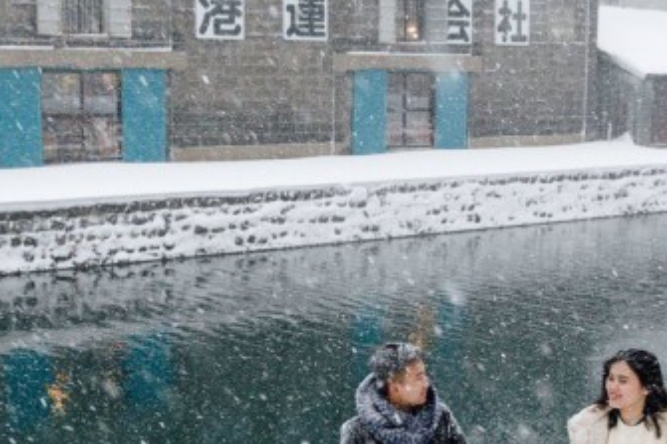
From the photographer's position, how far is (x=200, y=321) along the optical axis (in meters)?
11.8

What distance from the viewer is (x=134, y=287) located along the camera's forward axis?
536 inches

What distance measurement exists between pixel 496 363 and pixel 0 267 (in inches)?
287

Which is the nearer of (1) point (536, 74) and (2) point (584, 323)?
(2) point (584, 323)

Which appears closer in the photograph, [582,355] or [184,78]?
[582,355]

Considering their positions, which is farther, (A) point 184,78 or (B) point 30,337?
(A) point 184,78

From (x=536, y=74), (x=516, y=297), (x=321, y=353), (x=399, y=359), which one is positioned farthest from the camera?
(x=536, y=74)

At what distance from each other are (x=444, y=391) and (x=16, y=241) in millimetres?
7343

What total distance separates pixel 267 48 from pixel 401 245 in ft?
19.1

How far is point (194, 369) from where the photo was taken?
32.6 ft

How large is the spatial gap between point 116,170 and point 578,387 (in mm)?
11299

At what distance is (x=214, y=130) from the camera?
20487 millimetres

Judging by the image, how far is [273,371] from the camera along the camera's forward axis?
9.91 meters

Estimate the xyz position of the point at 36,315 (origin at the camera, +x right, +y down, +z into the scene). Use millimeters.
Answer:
(-3542, 1116, 11964)

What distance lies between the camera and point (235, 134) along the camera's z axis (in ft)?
68.2

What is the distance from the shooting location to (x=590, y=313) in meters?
12.7

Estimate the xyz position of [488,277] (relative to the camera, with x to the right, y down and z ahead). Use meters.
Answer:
(2.18, 0.80, 14.85)

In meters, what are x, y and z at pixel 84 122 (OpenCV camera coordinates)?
(-4.75, -1.90, 19.30)

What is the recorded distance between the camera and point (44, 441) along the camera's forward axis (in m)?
7.93

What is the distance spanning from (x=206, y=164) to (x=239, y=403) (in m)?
11.5

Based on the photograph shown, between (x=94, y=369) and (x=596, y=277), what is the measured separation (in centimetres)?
795

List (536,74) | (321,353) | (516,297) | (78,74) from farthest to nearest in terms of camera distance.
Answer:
(536,74) → (78,74) → (516,297) → (321,353)

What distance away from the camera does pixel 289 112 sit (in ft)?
70.5
